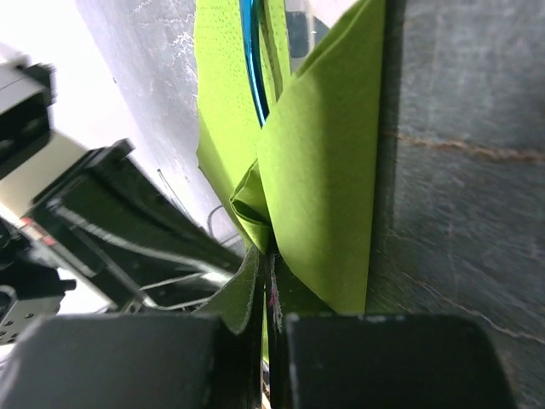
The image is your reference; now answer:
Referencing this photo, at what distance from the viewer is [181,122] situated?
22.0 centimetres

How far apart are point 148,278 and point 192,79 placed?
127mm

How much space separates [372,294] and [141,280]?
6.19 inches

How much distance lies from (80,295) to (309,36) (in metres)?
0.844

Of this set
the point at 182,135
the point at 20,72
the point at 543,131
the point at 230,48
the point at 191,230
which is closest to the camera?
the point at 543,131

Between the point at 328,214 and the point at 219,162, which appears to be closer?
the point at 328,214

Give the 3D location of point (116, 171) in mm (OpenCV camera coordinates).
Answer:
(-89, -19, 191)

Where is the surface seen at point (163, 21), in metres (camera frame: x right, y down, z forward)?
(-0.047, -0.080, 0.143)

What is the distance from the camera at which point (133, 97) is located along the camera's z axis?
40.4 cm

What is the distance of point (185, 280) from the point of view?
0.707ft

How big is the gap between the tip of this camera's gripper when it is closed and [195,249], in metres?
0.062

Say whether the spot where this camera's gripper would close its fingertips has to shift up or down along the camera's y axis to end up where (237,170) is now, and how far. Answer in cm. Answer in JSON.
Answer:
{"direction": "up", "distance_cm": 3.7}

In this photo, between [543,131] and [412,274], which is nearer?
[543,131]

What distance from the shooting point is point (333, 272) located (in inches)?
3.58

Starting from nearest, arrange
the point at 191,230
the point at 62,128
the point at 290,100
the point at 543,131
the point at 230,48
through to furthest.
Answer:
the point at 543,131
the point at 290,100
the point at 230,48
the point at 191,230
the point at 62,128

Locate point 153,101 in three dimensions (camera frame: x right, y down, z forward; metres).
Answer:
(-0.099, -0.088, 0.281)

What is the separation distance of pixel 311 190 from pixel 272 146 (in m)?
0.014

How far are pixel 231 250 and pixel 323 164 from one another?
0.142 m

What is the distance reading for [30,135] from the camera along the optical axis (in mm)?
175

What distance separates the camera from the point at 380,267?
0.291 feet

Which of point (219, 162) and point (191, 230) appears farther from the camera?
point (191, 230)

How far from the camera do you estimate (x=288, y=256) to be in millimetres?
106

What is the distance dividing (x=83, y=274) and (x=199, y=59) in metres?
0.146

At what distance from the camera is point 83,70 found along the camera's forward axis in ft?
1.823

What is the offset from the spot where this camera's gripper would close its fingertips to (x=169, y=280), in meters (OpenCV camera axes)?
(-0.061, 0.026, 0.059)

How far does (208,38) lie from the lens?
10.7 cm

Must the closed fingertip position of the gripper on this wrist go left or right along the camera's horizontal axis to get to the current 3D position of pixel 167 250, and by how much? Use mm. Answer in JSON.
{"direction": "left", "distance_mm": 57}
